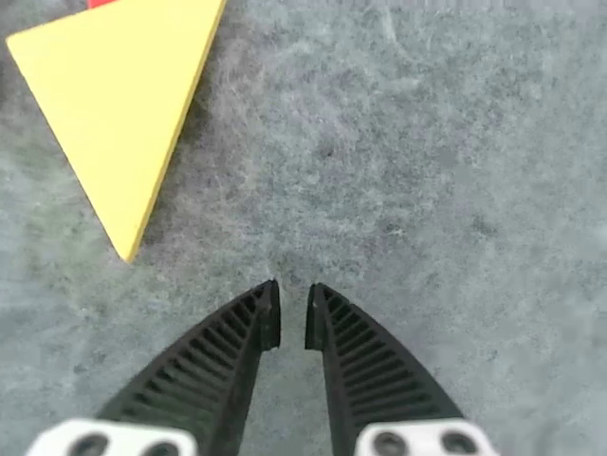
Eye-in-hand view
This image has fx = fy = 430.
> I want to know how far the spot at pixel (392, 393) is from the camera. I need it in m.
roughly 0.087 m
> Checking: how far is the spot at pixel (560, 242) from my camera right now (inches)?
roughly 6.5 in
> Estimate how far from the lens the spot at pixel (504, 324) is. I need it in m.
roughly 0.157 m
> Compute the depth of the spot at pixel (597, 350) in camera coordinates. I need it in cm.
roughly 16.3 cm
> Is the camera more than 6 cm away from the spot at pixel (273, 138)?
yes
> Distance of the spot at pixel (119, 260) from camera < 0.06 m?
no
